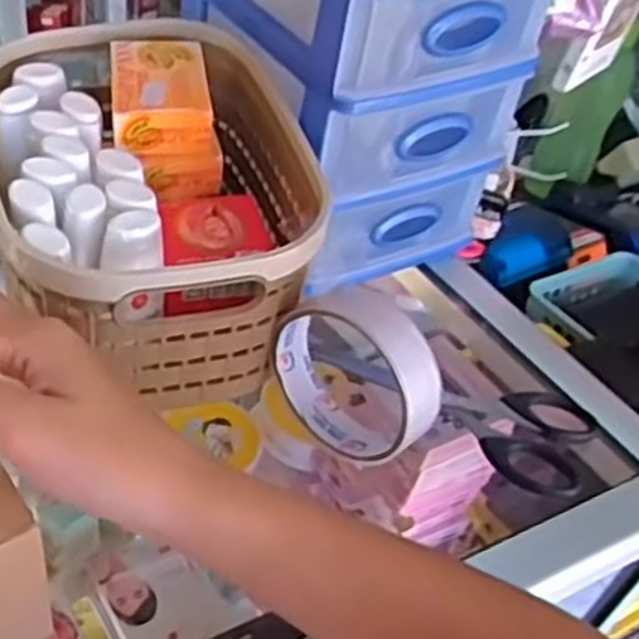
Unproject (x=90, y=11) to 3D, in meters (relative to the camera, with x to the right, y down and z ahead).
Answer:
(-0.482, -0.638, 1.891)

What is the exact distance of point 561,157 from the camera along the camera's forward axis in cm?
110.5

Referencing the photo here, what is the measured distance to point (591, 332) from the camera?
2.675 feet

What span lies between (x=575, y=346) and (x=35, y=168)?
0.547 metres

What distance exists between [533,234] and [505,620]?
0.629 meters

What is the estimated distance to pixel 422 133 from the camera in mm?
507

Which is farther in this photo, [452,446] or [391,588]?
[452,446]

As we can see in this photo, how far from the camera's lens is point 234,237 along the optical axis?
0.461 meters

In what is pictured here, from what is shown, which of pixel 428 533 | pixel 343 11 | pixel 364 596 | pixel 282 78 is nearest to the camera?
pixel 364 596

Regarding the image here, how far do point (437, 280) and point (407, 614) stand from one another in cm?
27.6

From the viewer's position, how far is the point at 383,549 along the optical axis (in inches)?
12.99

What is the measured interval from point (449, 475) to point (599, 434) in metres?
0.112

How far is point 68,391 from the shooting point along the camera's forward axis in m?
0.297

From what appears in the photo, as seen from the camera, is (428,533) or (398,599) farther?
(428,533)

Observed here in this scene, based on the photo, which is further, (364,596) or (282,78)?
(282,78)

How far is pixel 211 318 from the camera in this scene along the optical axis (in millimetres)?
416

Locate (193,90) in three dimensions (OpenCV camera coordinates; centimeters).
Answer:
(-6.8, -11.9, 48.1)

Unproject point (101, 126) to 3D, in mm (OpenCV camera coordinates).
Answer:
(-117, -102, 474)

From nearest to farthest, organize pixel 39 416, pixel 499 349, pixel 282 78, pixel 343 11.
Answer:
pixel 39 416 < pixel 343 11 < pixel 282 78 < pixel 499 349

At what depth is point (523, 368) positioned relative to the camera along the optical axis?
0.533 m

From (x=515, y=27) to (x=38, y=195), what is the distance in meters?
0.273

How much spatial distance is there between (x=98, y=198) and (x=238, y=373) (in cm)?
11.0

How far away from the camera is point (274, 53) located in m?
0.497
